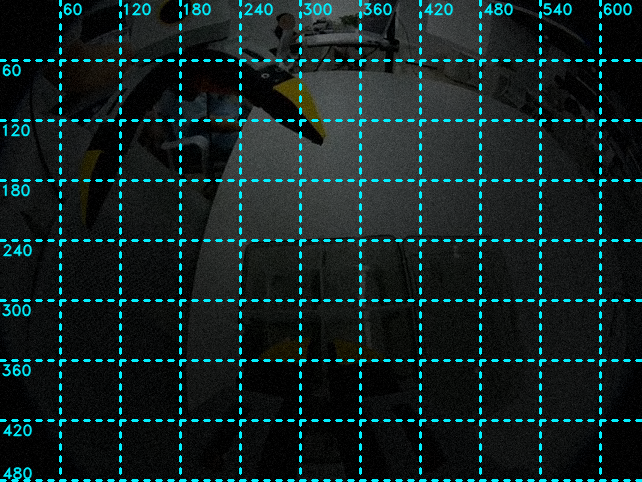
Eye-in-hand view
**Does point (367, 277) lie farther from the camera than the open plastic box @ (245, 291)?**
Yes

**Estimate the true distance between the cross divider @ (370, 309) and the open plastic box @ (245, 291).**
0.084 meters

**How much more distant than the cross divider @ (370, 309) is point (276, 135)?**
0.180 meters

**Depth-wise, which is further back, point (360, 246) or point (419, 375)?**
Point (360, 246)

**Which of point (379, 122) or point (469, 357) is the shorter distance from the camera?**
Point (469, 357)

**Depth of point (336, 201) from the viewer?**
0.226 meters

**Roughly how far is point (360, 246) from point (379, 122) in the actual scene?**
0.271 meters

